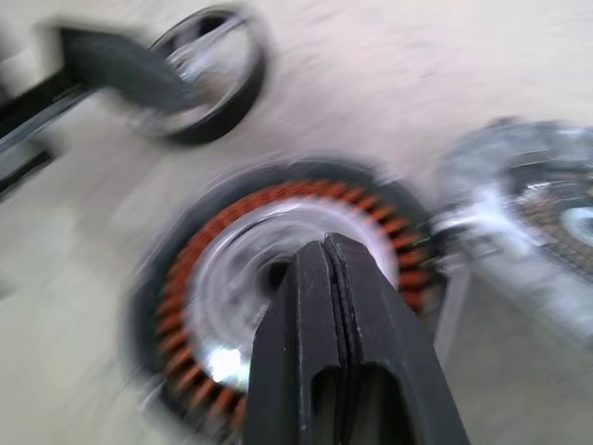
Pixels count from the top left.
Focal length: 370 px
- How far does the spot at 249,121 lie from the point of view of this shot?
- I'd say 19.9 centimeters.
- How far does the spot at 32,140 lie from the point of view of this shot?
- I'd say 14.4 centimeters.
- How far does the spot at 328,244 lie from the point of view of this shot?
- I'd say 10.0 centimeters.
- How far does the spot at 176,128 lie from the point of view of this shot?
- I'd say 18.8 centimeters.
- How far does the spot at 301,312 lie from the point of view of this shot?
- I'd say 6.3 centimeters.
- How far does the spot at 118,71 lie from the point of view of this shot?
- I'd say 13.6 centimeters.
